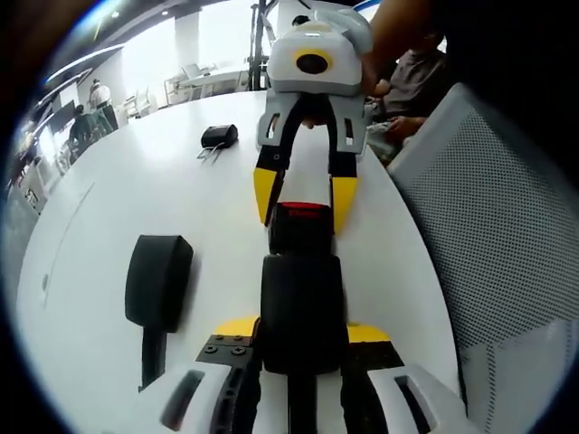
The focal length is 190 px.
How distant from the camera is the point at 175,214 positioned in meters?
0.174

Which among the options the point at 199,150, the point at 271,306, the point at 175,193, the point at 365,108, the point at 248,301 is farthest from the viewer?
the point at 199,150

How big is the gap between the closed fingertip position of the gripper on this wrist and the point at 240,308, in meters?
0.047

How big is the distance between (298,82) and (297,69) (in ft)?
0.052

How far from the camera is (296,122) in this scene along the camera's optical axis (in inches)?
6.59

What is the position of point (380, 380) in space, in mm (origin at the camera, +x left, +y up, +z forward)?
(-29, -53, 46)

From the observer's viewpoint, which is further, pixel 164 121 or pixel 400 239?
pixel 164 121

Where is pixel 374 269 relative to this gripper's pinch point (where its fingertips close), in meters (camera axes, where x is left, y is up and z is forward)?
(-0.061, 0.024, 0.035)

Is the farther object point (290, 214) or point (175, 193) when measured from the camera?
point (175, 193)

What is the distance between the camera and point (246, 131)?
11.19 inches

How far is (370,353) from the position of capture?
67mm

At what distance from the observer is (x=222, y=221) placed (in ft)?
0.562

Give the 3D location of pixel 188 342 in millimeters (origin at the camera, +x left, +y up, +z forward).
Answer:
(81, -84, 106)

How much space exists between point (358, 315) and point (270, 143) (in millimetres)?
159

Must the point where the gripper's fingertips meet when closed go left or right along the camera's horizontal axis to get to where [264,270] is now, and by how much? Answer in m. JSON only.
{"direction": "left", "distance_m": 0.024}

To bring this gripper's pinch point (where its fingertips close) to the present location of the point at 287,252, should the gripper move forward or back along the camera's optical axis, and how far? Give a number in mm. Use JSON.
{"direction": "forward", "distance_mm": 23}

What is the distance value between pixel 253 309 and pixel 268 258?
0.147ft

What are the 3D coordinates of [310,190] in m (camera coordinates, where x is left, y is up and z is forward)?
(-0.014, 0.042, 0.202)

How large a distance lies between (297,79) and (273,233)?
128 millimetres

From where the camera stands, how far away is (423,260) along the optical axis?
15.7cm

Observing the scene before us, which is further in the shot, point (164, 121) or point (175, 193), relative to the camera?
point (164, 121)

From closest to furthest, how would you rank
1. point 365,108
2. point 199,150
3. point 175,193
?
point 365,108
point 175,193
point 199,150

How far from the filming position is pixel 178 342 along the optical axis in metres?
0.104

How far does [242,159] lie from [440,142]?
253 mm

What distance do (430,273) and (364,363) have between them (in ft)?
0.441

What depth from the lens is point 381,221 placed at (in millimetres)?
182

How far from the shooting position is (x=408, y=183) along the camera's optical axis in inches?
8.45
